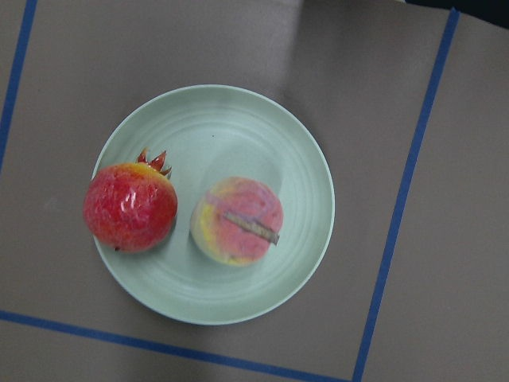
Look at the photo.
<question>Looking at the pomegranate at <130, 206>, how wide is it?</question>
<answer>Best guess: 7.6 cm.</answer>
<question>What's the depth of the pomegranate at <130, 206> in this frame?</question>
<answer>Depth: 29.6 cm.</answer>
